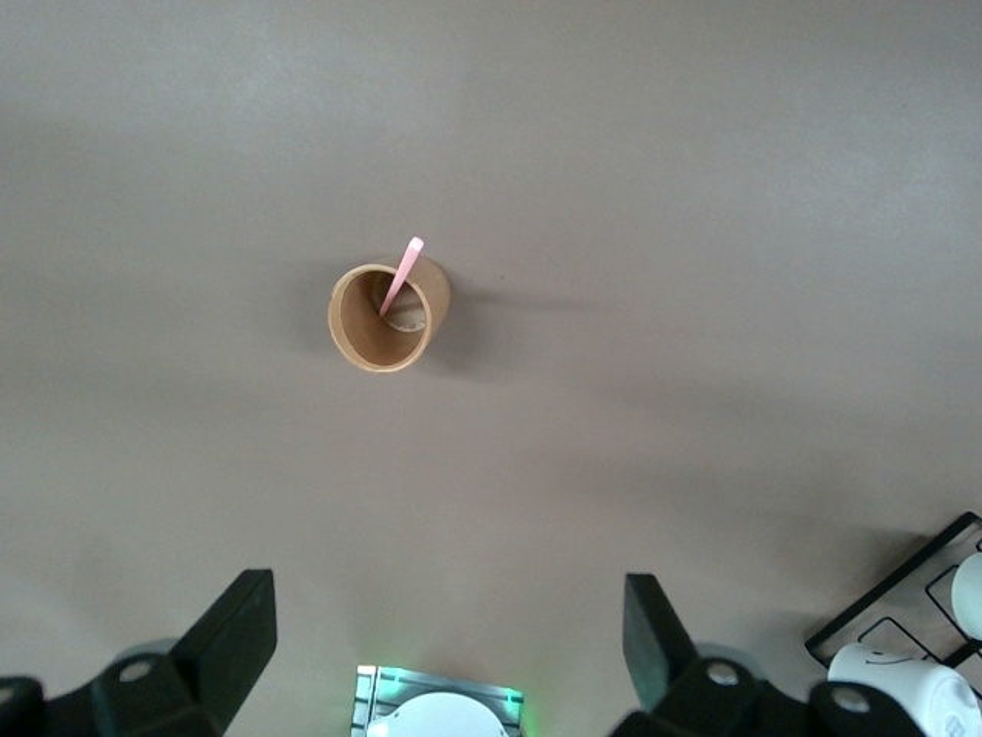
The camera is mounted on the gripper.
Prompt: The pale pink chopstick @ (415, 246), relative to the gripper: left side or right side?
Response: left

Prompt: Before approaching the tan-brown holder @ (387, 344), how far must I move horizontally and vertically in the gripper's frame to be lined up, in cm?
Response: 7.8 left, then 4.2 up

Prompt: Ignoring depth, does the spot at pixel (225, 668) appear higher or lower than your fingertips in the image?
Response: lower

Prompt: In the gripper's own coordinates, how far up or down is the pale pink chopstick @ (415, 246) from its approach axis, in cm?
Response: 11.1 up

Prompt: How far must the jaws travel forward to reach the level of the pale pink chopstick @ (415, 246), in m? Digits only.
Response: 0.200

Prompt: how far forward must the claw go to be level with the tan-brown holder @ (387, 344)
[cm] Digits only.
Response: 35.4

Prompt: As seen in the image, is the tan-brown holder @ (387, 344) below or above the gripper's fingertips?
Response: above

